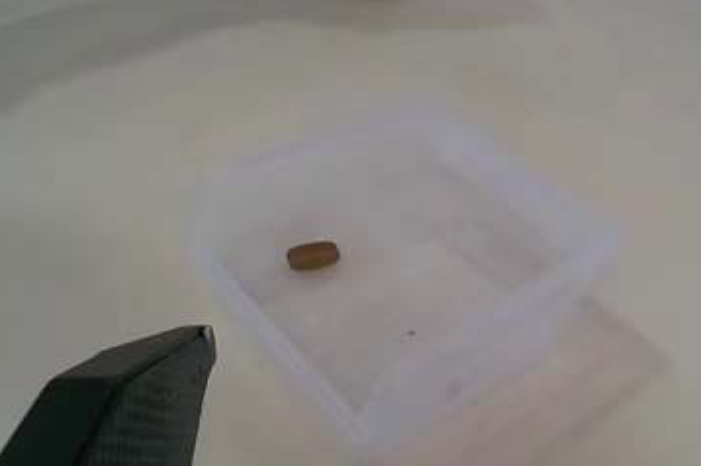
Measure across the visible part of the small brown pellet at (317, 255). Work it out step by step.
True span ≈ 1.8 cm
Edges: (289, 261), (339, 251)
Span in the image = sqrt((339 - 289)^2 + (261 - 251)^2) = 51 px
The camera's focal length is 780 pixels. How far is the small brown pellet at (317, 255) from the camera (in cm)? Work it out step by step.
Distance from the camera = focal length * true span / span in the image = 780 * 1.8 / 51 = 27.5 cm
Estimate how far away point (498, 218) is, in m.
0.311
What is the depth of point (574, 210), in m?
0.319
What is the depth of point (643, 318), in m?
0.282
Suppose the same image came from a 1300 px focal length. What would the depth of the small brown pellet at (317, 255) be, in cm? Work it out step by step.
Distance from the camera = focal length * true span / span in the image = 1300 * 1.8 / 51 = 45.9 cm
